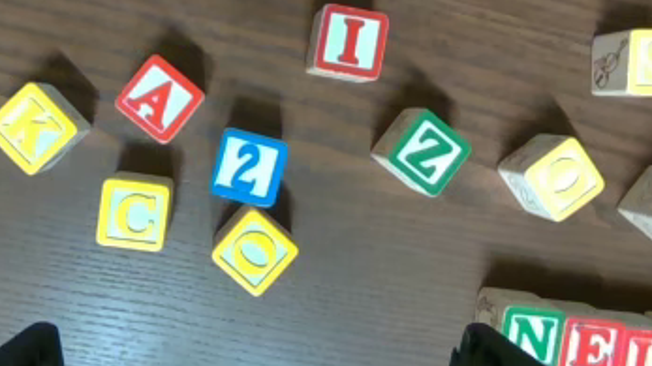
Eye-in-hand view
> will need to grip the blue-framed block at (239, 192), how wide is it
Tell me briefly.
Maybe 1.2 in.
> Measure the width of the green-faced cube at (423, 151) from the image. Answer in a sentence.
That'd be about 1.5 in.
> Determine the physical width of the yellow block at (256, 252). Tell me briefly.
Maybe 1.3 in.
